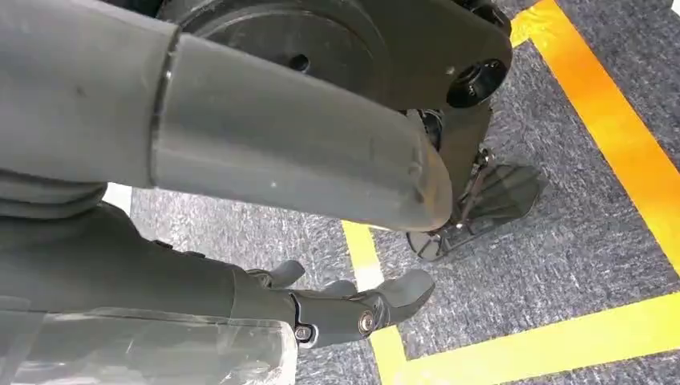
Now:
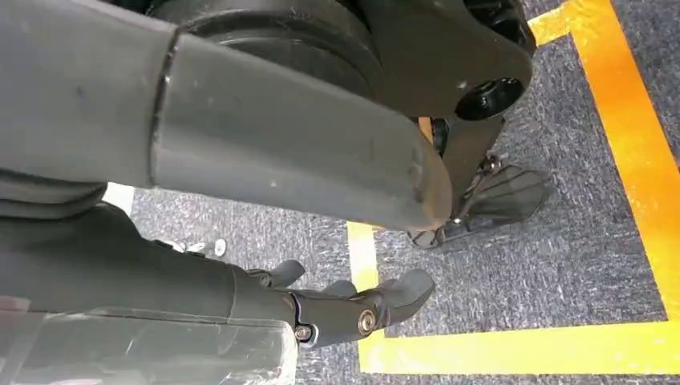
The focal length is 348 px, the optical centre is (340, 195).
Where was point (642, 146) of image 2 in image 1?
[619, 127]
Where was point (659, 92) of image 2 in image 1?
[622, 77]
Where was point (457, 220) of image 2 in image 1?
[459, 225]
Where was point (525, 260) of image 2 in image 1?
[533, 254]
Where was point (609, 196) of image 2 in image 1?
[599, 178]
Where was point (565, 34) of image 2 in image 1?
[525, 39]
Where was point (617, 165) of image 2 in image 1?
[601, 149]
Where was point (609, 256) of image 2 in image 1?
[613, 236]
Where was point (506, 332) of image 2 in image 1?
[529, 331]
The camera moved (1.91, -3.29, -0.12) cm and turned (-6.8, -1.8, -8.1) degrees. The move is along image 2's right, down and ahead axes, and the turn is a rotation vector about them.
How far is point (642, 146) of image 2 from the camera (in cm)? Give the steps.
Same point in image 1: (619, 127)
Lens distortion: small
With the camera's turn undone = (619, 127) rotated by (6.8, 1.8, 8.1) degrees = (655, 124)
Parallax in y = 124 - 146 = -22 px
Pixels from centre = 124 - 195 = -71 px
Depth = (focal length * move down - pixels from centre * move ahead) / parallax = (348 * (-3.29) - (-71) * (-0.12)) / (-22) = (-1144.92 - 8.52) / (-22) = -1153.44 / (-22) = 52.4 cm
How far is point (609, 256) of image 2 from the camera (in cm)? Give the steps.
Same point in image 1: (613, 236)
Lens distortion: small
With the camera's turn undone = (613, 236) rotated by (6.8, 1.8, 8.1) degrees = (621, 234)
Parallax in y = 234 - 256 = -22 px
Pixels from centre = 234 - 195 = 39 px
Depth = (focal length * move down - pixels from centre * move ahead) / parallax = (348 * (-3.29) - 39 * (-0.12)) / (-22) = (-1144.92 - (-4.68)) / (-22) = -1140.24 / (-22) = 51.8 cm
